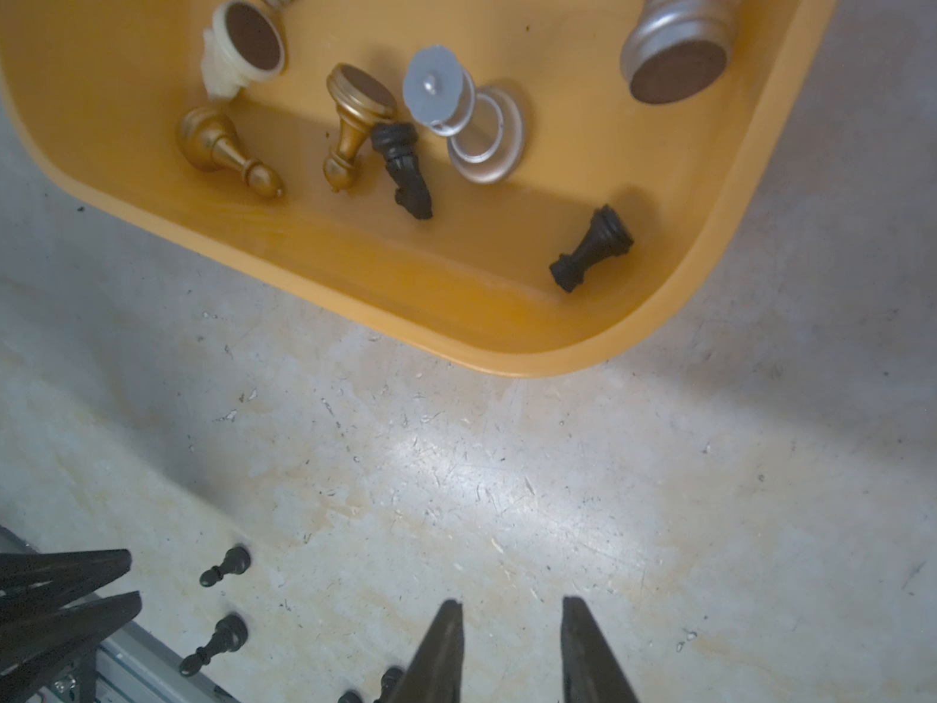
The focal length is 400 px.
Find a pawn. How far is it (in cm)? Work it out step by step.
Location: (606, 241)
Edges: (552, 273), (622, 224)
Size in the image = √((622 − 552)² + (273 − 224)²) = 85 px
Physical size ≈ 2.8 cm
Depth = focal length × physical size / size in the image = 400 × 2.8 / 85 = 13.2 cm
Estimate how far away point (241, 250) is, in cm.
12.0
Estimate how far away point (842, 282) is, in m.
0.127
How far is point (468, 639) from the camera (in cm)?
20.0
